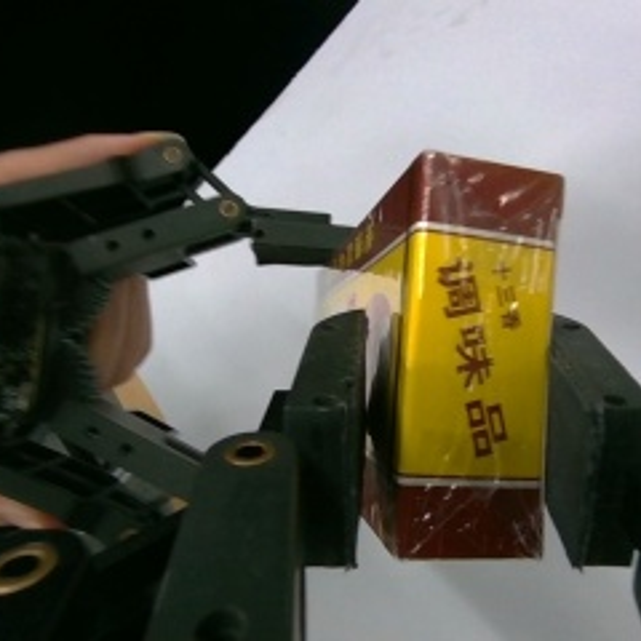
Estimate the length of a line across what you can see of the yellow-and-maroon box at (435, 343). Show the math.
Actual size ≈ 5.8 cm
Opposite edges: (423, 555), (447, 153)
Size in the image = √((447 - 423)² + (555 - 153)²) = 403 px
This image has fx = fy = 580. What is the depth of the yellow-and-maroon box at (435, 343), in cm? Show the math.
Distance = focal length · actual size / size in the image = 580 · 5.8 / 403 = 8.3 cm
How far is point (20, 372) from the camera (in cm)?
15.1
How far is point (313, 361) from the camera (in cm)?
8.9
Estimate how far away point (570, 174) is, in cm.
28.1
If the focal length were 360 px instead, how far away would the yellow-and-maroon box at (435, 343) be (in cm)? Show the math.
Distance = focal length · actual size / size in the image = 360 · 5.8 / 403 = 5.2 cm
